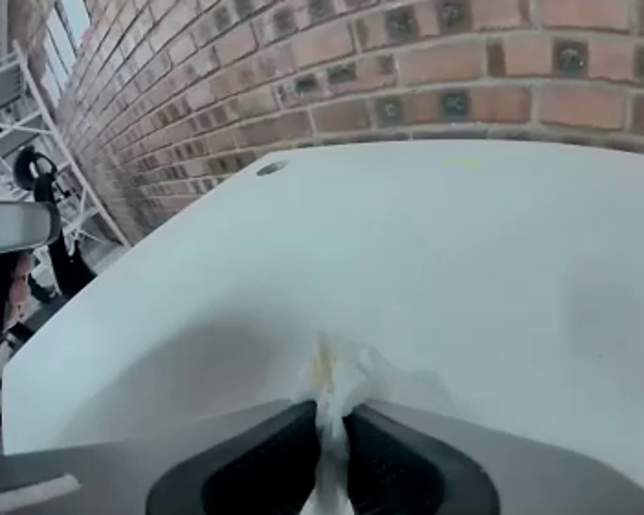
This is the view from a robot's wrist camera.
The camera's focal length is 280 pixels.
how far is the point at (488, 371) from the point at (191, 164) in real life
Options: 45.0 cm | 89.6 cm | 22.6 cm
89.6 cm
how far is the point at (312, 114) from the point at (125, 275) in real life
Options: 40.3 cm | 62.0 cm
40.3 cm
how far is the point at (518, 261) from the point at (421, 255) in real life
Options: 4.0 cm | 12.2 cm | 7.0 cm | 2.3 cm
7.0 cm
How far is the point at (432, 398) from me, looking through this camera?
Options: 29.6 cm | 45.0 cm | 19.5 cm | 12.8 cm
12.8 cm
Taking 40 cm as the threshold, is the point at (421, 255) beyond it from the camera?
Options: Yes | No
No
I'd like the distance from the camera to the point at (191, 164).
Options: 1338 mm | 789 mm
789 mm
